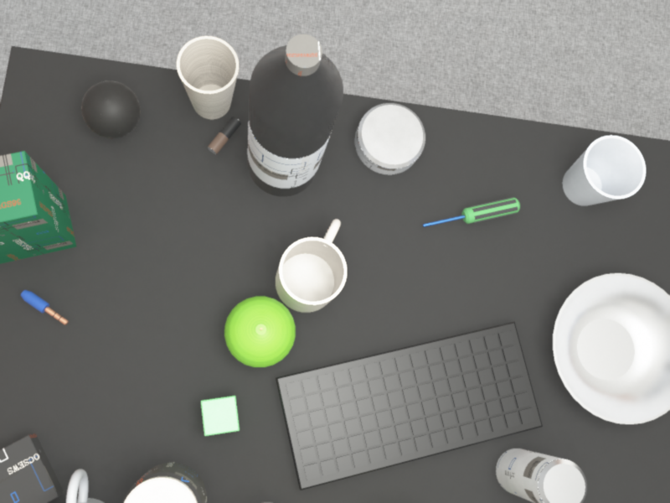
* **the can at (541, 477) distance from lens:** 741 mm
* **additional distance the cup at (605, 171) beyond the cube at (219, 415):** 133 mm
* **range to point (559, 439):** 885 mm
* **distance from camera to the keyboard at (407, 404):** 855 mm
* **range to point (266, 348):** 790 mm
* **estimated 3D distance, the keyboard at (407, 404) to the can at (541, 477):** 177 mm
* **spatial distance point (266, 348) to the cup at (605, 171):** 495 mm
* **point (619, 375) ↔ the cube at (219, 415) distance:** 496 mm
